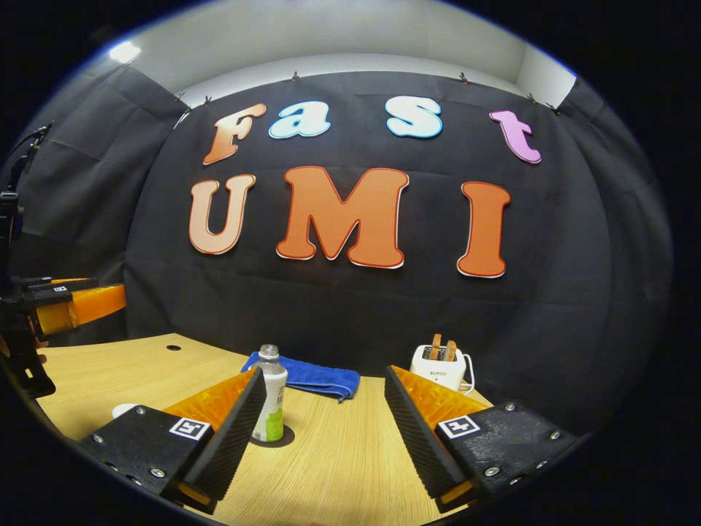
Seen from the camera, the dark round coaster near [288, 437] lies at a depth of 278 millimetres.
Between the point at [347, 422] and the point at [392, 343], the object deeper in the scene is the point at [392, 343].
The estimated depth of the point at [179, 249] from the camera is 672 millimetres.
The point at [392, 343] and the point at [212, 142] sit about 1056 millimetres from each other.
